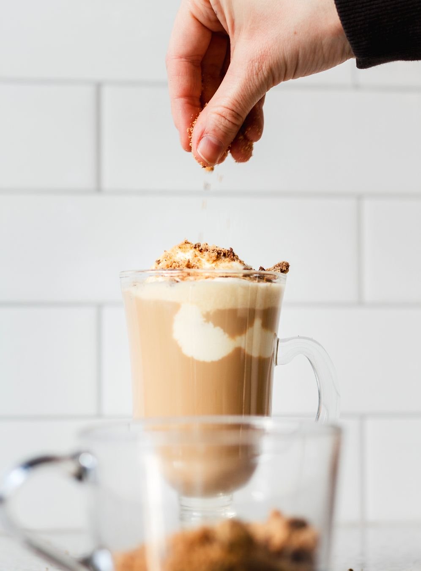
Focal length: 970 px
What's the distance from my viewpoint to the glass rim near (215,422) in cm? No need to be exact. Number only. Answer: 36
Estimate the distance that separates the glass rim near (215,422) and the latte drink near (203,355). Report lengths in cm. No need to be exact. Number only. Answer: 12
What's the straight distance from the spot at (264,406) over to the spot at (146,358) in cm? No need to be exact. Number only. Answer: 6
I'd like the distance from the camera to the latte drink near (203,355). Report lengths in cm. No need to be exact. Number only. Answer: 47
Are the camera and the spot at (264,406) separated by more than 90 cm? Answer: Nope.
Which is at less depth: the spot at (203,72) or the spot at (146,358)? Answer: spot at (146,358)
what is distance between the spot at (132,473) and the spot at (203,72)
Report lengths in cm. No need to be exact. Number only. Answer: 31
